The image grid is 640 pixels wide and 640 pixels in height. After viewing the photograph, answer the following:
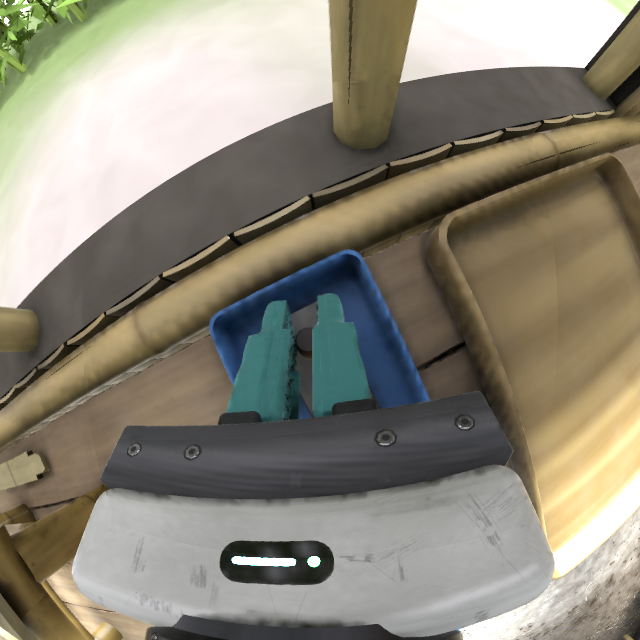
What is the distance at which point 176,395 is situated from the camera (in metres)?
0.215

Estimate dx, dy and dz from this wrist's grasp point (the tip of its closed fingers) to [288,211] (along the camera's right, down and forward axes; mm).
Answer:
(-17, -81, 60)

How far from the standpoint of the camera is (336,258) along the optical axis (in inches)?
7.06

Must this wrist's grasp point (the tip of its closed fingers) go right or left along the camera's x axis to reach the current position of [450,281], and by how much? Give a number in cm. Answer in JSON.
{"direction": "right", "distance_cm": 9.1}

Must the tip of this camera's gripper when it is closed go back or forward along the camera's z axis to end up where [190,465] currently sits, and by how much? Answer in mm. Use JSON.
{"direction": "back", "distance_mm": 96}

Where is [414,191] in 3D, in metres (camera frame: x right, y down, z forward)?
(0.071, -0.097, 0.206)

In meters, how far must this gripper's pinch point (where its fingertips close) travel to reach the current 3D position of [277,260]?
0.075

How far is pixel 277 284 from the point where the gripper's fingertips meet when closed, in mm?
39

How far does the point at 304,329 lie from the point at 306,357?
1.5cm

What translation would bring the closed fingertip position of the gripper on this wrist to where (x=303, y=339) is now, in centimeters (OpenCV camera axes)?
(-0.1, 0.9, -0.3)

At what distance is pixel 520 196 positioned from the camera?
189mm

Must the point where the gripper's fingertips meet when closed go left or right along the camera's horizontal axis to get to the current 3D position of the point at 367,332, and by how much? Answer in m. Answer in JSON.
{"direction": "right", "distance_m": 0.039}

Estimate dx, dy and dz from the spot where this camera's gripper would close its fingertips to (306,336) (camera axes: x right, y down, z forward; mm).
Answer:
(0, 7, -3)

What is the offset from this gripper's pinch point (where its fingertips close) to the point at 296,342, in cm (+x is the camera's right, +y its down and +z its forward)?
(-0.5, 1.0, -0.3)

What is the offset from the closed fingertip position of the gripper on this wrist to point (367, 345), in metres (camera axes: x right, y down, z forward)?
(0.039, 0.017, 0.053)

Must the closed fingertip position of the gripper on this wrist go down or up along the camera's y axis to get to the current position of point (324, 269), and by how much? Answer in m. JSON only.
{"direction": "up", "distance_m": 0.033}

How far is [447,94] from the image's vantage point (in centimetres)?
21.3

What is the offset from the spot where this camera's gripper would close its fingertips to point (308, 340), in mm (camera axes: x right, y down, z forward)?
(1, 9, -4)
